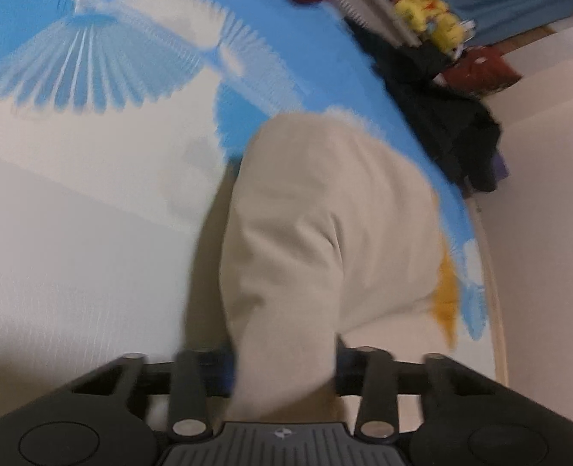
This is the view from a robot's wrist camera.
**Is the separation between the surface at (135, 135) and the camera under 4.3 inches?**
nope

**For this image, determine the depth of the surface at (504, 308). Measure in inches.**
43.7 inches

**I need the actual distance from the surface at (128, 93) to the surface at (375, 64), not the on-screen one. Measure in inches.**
32.8 inches

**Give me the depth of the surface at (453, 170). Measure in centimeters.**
91.2 centimeters

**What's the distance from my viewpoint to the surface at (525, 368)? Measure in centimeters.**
94.0 centimeters

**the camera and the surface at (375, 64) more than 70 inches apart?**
nope

